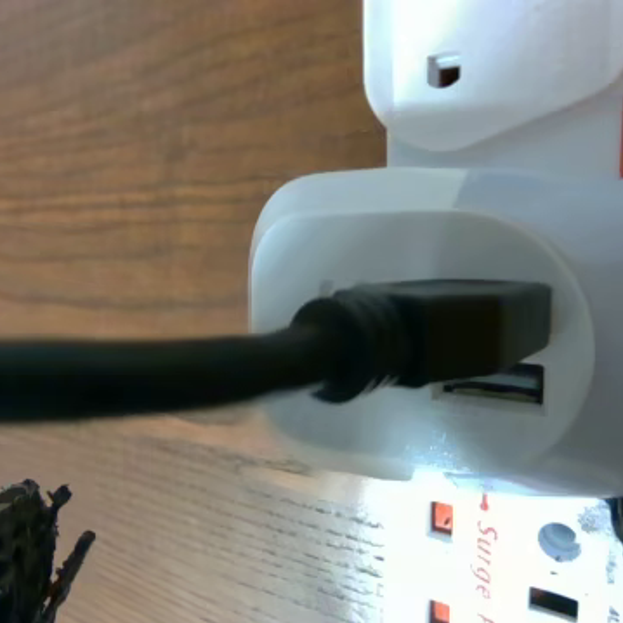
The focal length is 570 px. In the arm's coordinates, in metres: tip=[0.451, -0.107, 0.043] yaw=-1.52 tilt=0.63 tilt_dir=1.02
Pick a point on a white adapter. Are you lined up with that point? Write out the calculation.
White adapter: pixel (479, 249)
Spot straight below the gripper: (428, 430)
Offset right in the image: about 0.028 m
Offset up in the image: about 0.045 m
Image right, in the arm's axes = (cos(yaw), sin(yaw)) = (cos(-1.52), sin(-1.52)) = (0.051, -0.999)
Image up, in the arm's axes = (-sin(yaw), cos(yaw)) = (0.999, 0.051)
Move = offset right * image right + offset up * image up = 0.028 * (0.051, -0.999) + 0.045 * (0.999, 0.051) = (0.046, -0.026) m
Target = tip + move = (0.451, -0.107) + (0.046, -0.026) = (0.497, -0.133) m
Distance to move = sqrt(0.046^2 + (-0.026)^2) = 0.053 m
Lined up (within 0.02 m)? 0.053 >= 0.02, so no
